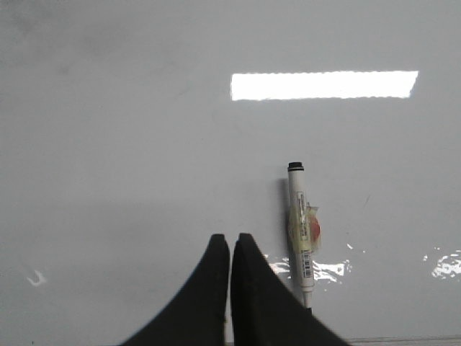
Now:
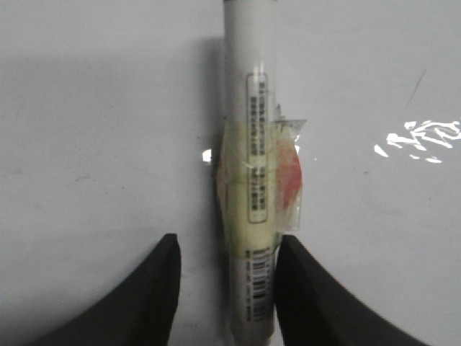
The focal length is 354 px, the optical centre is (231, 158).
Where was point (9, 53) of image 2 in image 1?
[221, 182]
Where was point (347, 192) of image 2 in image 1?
[338, 239]
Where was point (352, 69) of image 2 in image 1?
[338, 192]
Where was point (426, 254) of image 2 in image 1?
[376, 272]
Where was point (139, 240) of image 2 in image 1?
[257, 250]
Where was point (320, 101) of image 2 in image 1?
[326, 203]
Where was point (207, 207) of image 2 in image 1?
[282, 240]
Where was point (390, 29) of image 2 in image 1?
[353, 178]
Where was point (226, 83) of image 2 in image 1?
[292, 194]
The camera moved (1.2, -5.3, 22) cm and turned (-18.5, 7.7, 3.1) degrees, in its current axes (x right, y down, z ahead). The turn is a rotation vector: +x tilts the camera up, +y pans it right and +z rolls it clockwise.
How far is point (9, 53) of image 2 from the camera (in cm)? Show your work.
Match in image 1: (221, 182)
Lens distortion: small
With the camera's turn undone = (221, 182) rotated by (18.5, -7.7, -3.1) degrees = (170, 67)
Parallax in x = 170 − 9 = 161 px
Pixels from centre = 170 − 231 = -61 px
Depth = (focal length × move right − pixels from centre × move ahead) ÷ parallax = (354 × 1.2 − (-61) × 22) ÷ 161 = (424.8 − (-1342)) ÷ 161 = 1766.8 ÷ 161 = 11.0 cm
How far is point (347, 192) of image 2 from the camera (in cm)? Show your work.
Match in image 1: (338, 239)
Lens distortion: small
With the camera's turn undone = (338, 239) rotated by (18.5, -7.7, -3.1) degrees = (287, 118)
Parallax in y = 118 − 192 = -74 px
Pixels from centre = 118 − 158 = -40 px
Depth = (focal length × move down − pixels from centre × move ahead) ÷ parallax = (354 × (-5.3) − (-40) × 22) ÷ (-74) = (-1876.2 − (-880)) ÷ (-74) = -996.2 ÷ (-74) = 13.5 cm
